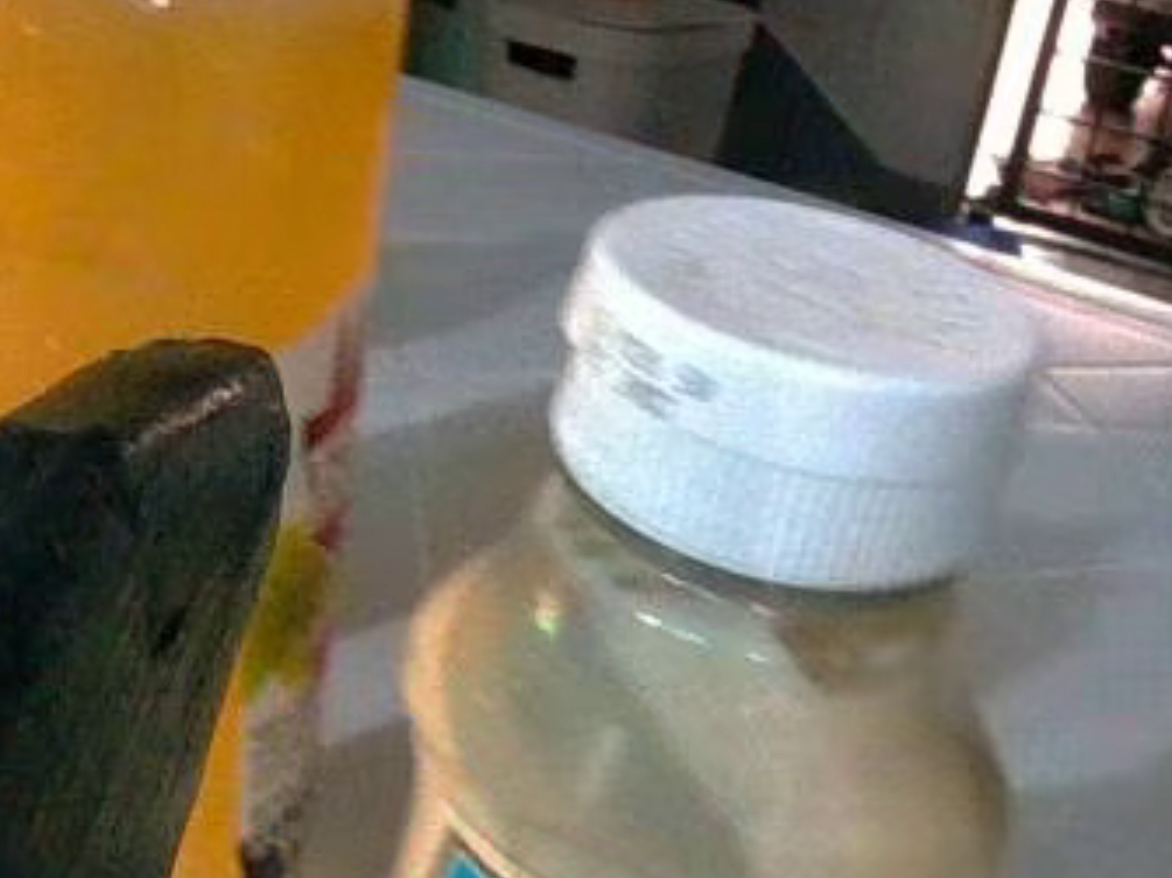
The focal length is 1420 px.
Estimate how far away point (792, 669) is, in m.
0.11
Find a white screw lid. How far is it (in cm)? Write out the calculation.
Pixel: (792, 383)
Edges: (573, 346), (1017, 443)
Apparent size = √((1017 − 573)² + (443 − 346)²) = 454 px
Physical size ≈ 3.7 cm
Distance from the camera = focal length × physical size ÷ apparent size = 1420 × 3.7 ÷ 454 = 11.6 cm
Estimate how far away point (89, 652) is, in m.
0.07
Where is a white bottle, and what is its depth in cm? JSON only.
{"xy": [708, 813], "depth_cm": 11.4}
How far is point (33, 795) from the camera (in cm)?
6.2
